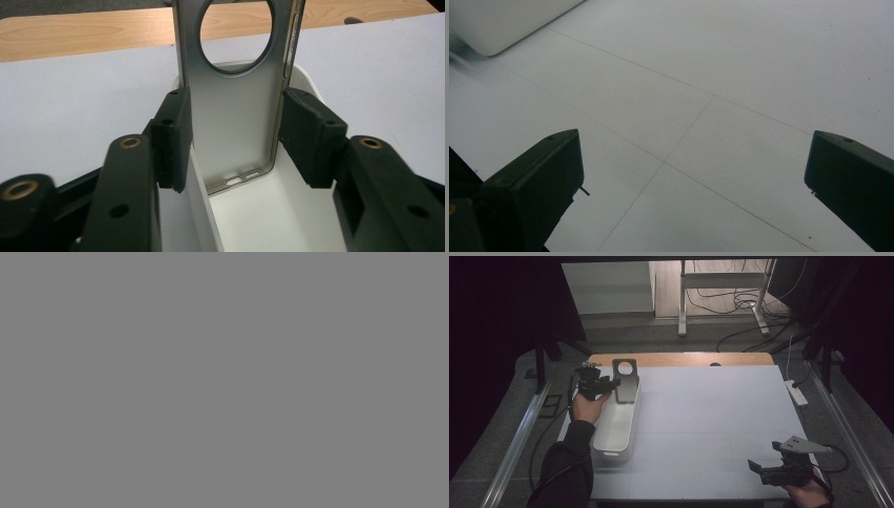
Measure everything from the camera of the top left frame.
The depth at the phone case near (234, 105) is 16.5 cm.
The distance from the camera to the point at (323, 74) is 30.7 cm.
The point at (250, 145) appears at a camera distance of 19.7 cm.
In this image, the depth of the point at (351, 187) is roughly 7.8 cm.
The distance between the lens and the point at (378, 179) is 6.3 cm.
